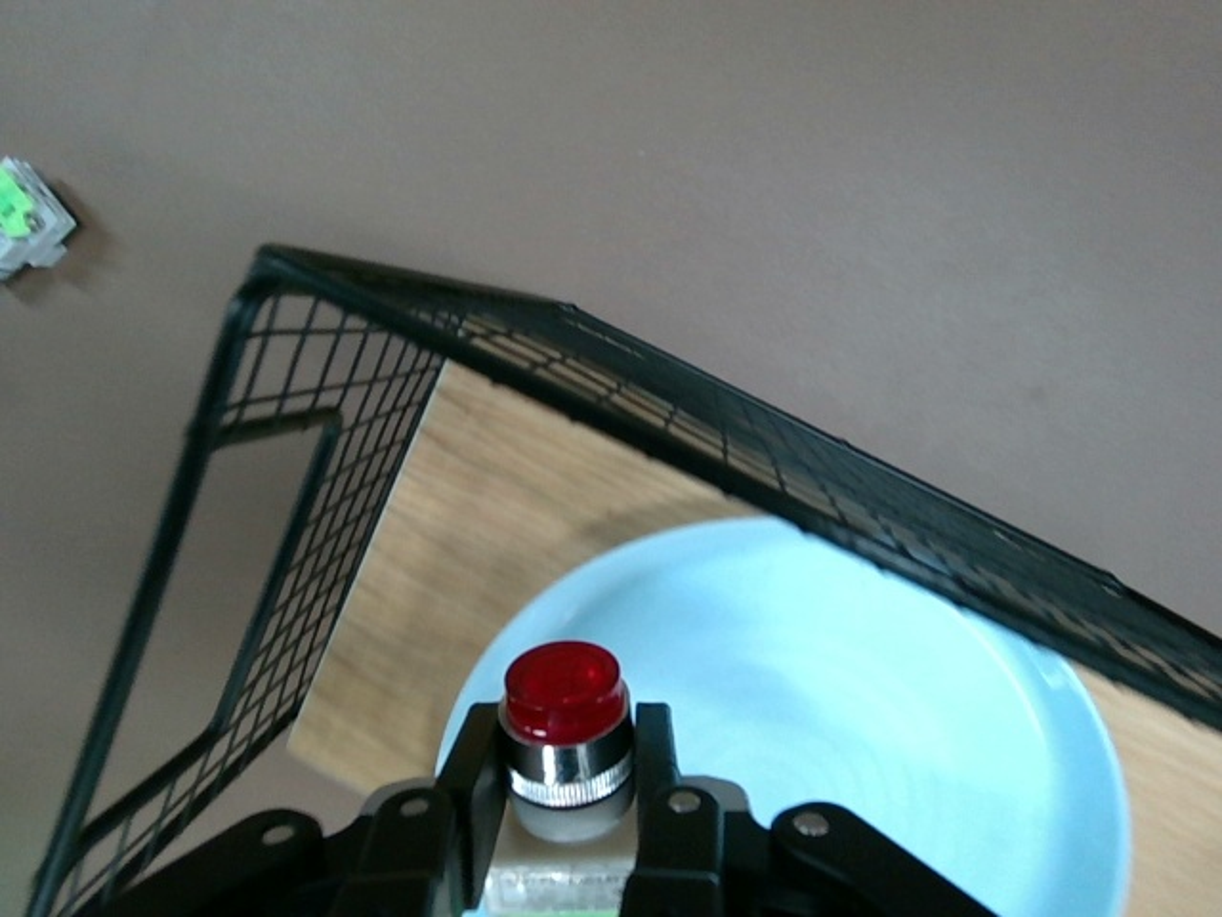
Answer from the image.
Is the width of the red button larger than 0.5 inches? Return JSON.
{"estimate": true}
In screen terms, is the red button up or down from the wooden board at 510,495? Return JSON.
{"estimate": "down"}
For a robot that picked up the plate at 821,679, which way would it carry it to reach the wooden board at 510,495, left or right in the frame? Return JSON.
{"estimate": "left"}
